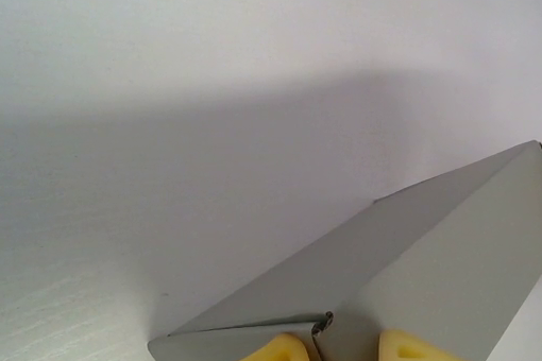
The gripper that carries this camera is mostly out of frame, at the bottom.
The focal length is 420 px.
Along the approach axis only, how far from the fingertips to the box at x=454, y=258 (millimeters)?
approximately 40 mm
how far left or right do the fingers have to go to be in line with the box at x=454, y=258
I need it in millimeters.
right: 35 mm
